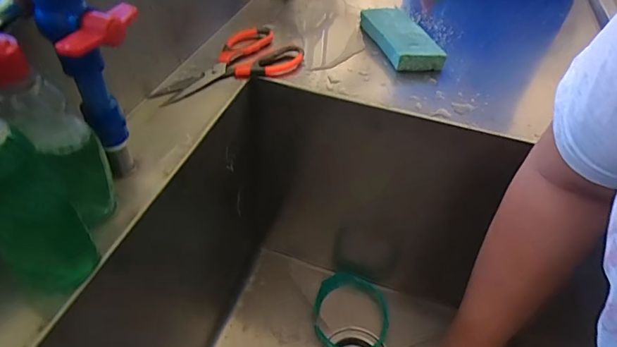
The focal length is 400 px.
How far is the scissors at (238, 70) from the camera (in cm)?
50.6
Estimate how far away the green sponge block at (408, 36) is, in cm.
58.5
